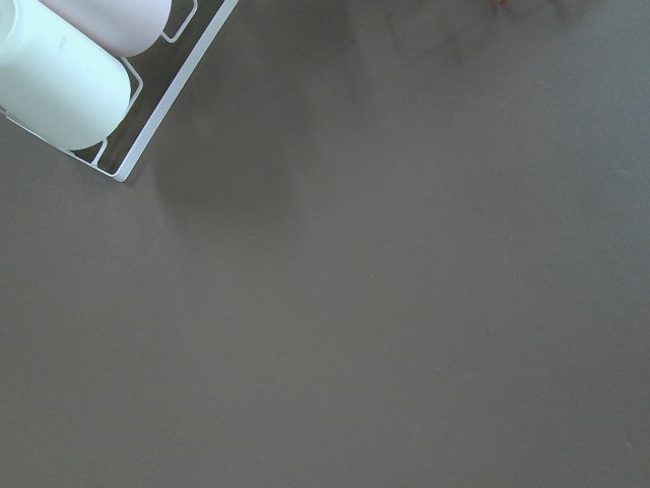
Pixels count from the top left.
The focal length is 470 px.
[request] What's the distance to pixel (x=586, y=340) from the camera position (cm)?
[reply] 32.9 cm
[request] dist pixel (x=258, y=418) to pixel (x=300, y=309) (cm)?
[reply] 8.5 cm
[request] How far back from the lens is pixel (x=462, y=174) (cm)?
[reply] 36.6 cm
[request] How far apart, point to point, are pixel (x=431, y=196) and pixel (x=587, y=215) (cm)?
[reply] 11.3 cm
[request] How far into the scene is pixel (x=300, y=309), counting from the camera (cm)?
[reply] 36.3 cm
[request] Is pixel (x=431, y=196) at less than 78 cm from the camera? (yes/no)
[reply] yes
[request] So how far away from us is pixel (x=587, y=215) in this picture (cm)?
[reply] 34.6 cm
[request] Depth estimate for pixel (x=622, y=110), please. Give it in cm.
[reply] 35.8 cm
